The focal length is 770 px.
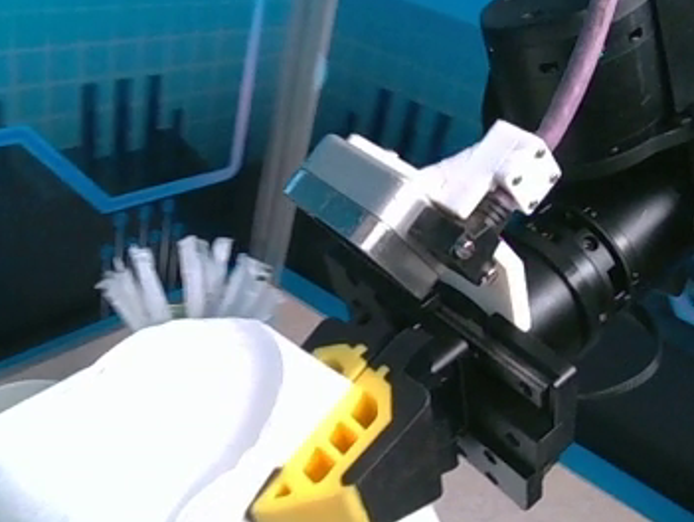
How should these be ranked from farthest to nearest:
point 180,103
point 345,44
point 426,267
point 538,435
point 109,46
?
1. point 345,44
2. point 180,103
3. point 109,46
4. point 538,435
5. point 426,267

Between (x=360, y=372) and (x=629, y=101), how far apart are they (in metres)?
0.124

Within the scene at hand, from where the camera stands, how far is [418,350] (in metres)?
0.246

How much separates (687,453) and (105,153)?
2.378ft

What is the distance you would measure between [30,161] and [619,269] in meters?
0.653

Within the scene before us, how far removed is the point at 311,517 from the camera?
24.2 centimetres

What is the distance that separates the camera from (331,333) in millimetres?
264

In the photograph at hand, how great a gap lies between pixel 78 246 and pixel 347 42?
1.369ft

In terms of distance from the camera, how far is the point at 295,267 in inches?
45.28

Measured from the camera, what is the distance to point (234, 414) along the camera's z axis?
0.210 metres

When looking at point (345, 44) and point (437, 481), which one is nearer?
point (437, 481)

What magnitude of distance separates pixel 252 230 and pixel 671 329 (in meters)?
0.577

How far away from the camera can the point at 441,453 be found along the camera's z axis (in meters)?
0.266

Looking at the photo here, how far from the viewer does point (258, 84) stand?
0.991m

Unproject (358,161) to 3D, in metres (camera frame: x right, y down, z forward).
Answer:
(0.003, -0.028, 0.219)

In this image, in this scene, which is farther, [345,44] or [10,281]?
[345,44]

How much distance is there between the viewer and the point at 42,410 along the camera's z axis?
196 mm

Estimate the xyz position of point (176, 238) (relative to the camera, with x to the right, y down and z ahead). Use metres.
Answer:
(-0.222, -0.029, 0.998)

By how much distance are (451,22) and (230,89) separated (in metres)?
0.277

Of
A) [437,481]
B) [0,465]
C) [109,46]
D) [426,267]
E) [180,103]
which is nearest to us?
[0,465]

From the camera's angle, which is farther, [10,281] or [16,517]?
[10,281]

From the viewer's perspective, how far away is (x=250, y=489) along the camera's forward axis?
0.787 ft

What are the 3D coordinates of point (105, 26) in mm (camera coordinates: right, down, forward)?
(-243, -235, 775)
